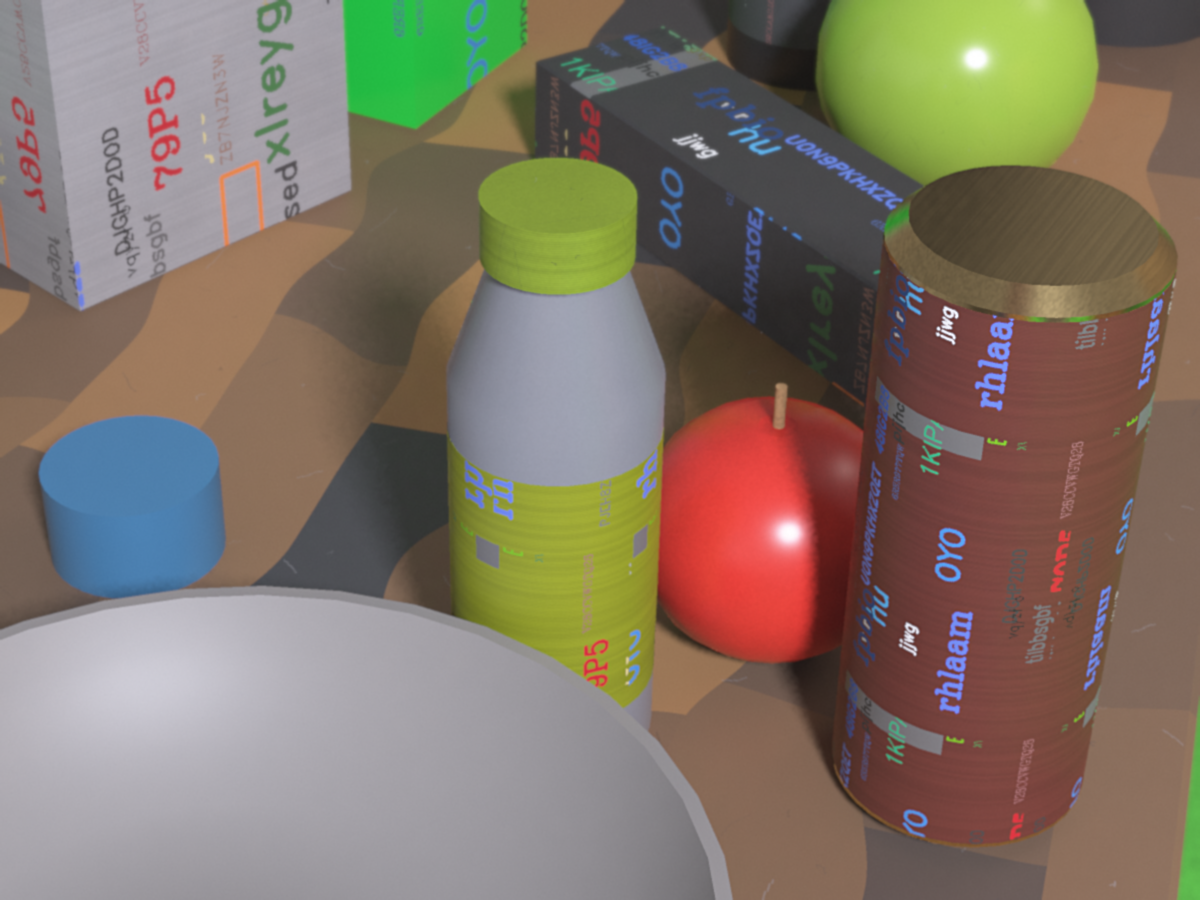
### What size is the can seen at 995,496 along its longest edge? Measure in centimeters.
14 cm.

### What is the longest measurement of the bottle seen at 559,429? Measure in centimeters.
10 cm.

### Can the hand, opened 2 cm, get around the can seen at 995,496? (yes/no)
No.

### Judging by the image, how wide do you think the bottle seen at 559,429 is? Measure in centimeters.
4 cm.

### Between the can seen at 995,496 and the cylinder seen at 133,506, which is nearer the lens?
The can.

